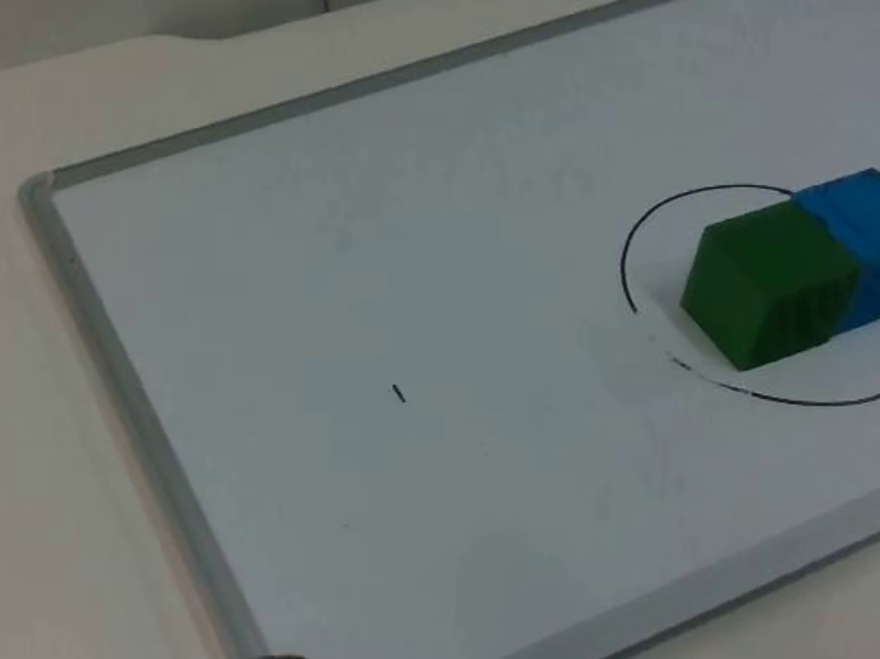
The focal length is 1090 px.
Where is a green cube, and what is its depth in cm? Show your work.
Position in the image: (772, 284)
Opposite edges: (710, 226), (824, 341)
Size in the image = √((824 − 710)² + (341 − 226)²) = 162 px
Physical size ≈ 7.7 cm
Distance = focal length × physical size ÷ size in the image = 1090 × 7.7 ÷ 162 = 51.8 cm
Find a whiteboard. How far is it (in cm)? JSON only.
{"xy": [448, 474], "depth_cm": 47.9}
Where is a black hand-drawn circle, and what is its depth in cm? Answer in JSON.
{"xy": [741, 186], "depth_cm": 59.9}
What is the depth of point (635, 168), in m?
0.61
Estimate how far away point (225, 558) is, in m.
0.46
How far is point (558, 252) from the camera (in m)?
0.57
